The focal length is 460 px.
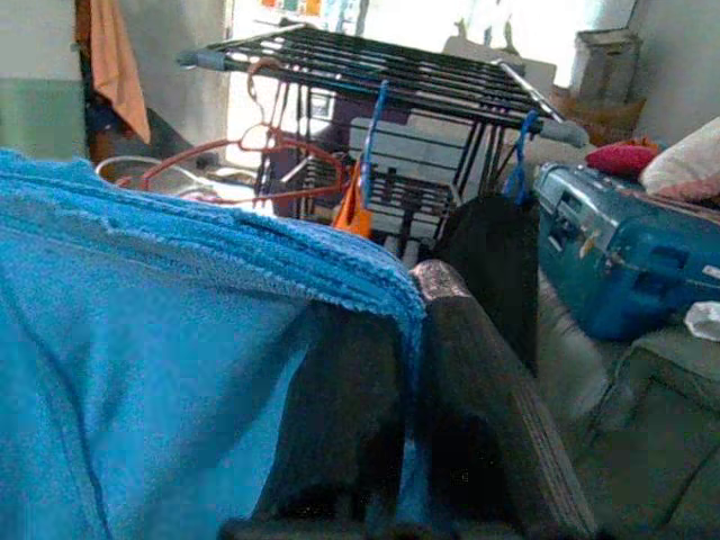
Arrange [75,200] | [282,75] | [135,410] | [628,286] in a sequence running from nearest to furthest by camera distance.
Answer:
[75,200], [135,410], [282,75], [628,286]

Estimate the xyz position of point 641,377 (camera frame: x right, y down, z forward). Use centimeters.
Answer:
(49.8, 19.7, 80.6)

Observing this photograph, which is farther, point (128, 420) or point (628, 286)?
point (628, 286)

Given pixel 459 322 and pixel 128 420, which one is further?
pixel 128 420

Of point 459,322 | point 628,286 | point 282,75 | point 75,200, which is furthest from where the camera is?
point 628,286

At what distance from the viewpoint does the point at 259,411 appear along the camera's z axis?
107 millimetres

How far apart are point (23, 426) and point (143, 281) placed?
0.071 m

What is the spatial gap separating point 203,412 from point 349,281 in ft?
0.208

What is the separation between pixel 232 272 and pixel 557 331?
3.489 feet

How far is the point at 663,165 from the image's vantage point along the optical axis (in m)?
0.989

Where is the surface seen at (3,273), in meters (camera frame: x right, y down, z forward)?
(-0.094, 0.002, 0.119)

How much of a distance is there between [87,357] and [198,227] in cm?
6.7

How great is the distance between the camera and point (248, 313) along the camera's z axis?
0.300 feet

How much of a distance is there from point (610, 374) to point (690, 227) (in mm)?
310

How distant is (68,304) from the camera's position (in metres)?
0.117

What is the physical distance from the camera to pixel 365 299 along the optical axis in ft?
0.229

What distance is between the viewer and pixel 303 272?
0.236ft

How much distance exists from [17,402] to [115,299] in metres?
0.055

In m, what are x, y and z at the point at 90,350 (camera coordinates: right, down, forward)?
(-0.071, 0.022, 0.119)

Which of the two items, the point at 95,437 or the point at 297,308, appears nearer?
the point at 297,308

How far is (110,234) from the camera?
0.303 feet

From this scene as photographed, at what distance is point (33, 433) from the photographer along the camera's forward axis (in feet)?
0.430

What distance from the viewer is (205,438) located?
0.115 metres
